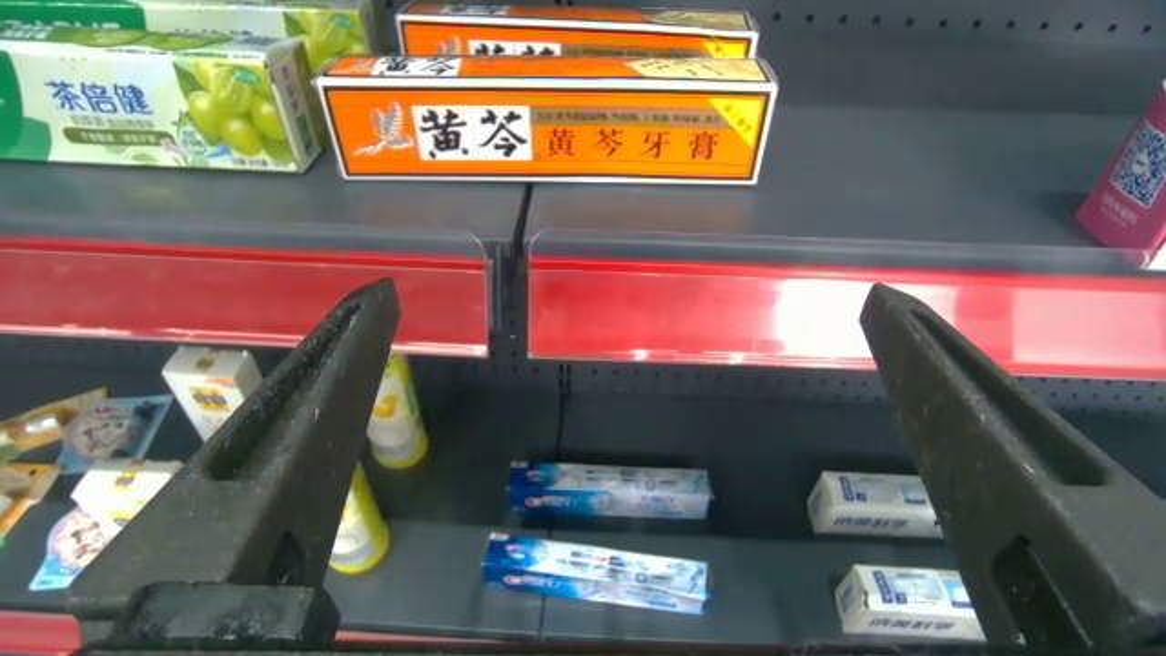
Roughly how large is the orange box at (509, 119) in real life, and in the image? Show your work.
Real size ≈ 18.9 cm
Opposite edges: (328, 118), (769, 121)
Size in the image = √((769 - 328)² + (121 - 118)²) = 441 px
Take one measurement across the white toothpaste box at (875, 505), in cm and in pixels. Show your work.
Real size ≈ 6.0 cm
Opposite edges: (874, 533), (877, 473)
Size in the image = √((877 - 874)² + (533 - 473)²) = 60 px
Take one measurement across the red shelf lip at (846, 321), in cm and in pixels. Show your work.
Real size ≈ 4.2 cm
Opposite edges: (845, 367), (849, 267)
Size in the image = √((849 - 845)² + (367 - 267)²) = 100 px
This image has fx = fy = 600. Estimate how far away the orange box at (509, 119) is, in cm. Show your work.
Depth = focal length · real size / size in the image = 600 · 18.9 / 441 = 25.7 cm
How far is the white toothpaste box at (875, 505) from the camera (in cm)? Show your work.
Depth = focal length · real size / size in the image = 600 · 6.0 / 60 = 60.0 cm
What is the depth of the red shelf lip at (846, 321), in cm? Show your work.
Depth = focal length · real size / size in the image = 600 · 4.2 / 100 = 25.2 cm
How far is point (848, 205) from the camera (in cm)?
26.2
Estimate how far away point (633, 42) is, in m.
0.31
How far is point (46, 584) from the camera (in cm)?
54.2
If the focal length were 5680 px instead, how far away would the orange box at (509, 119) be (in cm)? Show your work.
Depth = focal length · real size / size in the image = 5680 · 18.9 / 441 = 243.4 cm
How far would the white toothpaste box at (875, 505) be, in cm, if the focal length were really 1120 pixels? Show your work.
Depth = focal length · real size / size in the image = 1120 · 6.0 / 60 = 112.0 cm
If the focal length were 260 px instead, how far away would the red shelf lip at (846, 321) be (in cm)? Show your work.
Depth = focal length · real size / size in the image = 260 · 4.2 / 100 = 10.9 cm
